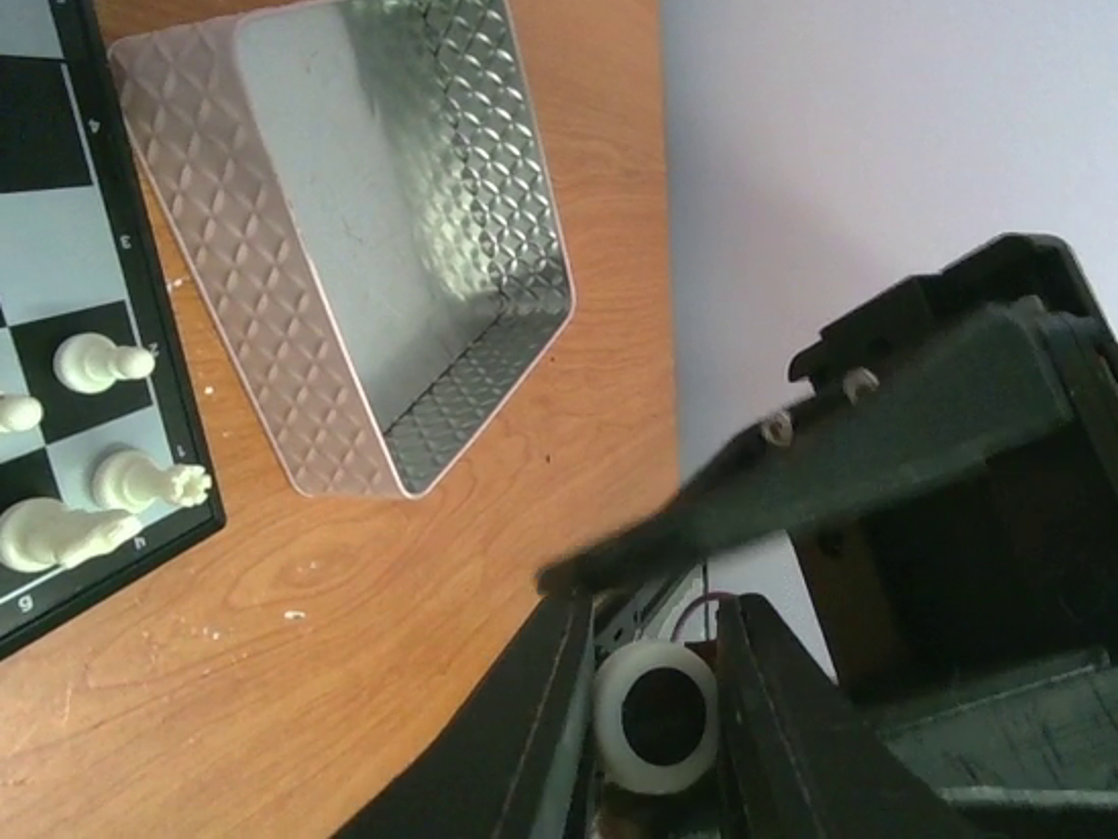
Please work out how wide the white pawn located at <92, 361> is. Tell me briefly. roughly 14 millimetres
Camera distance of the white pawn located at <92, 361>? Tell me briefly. 205 millimetres from the camera.
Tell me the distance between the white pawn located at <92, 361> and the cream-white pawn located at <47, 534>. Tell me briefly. I'd say 44 millimetres.
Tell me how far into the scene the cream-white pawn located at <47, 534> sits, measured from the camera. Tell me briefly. Looks like 189 millimetres.
